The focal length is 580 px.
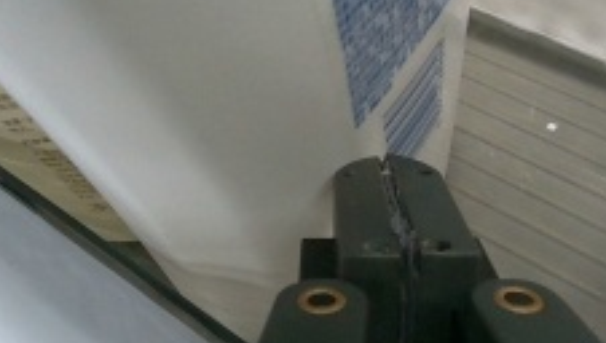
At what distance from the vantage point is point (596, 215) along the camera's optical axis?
173 mm

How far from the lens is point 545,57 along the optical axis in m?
0.202

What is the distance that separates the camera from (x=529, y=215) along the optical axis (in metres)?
0.177

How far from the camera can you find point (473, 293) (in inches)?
2.88

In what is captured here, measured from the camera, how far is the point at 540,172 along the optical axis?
0.183 meters

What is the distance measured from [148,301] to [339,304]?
4.70 inches

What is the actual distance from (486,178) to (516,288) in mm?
116

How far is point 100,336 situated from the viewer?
175mm

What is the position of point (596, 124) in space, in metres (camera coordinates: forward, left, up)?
(0.187, -0.097, 0.016)

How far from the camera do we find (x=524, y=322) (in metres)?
0.067

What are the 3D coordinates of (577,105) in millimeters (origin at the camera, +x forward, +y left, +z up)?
(191, -93, 22)

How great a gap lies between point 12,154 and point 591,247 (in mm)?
158

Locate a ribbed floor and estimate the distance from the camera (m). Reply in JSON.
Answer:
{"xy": [572, 183], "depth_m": 0.180}

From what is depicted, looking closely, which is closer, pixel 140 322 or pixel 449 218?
pixel 449 218

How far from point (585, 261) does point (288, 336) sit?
13.2 cm

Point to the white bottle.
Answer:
[170, 52]

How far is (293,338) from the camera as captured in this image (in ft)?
0.217
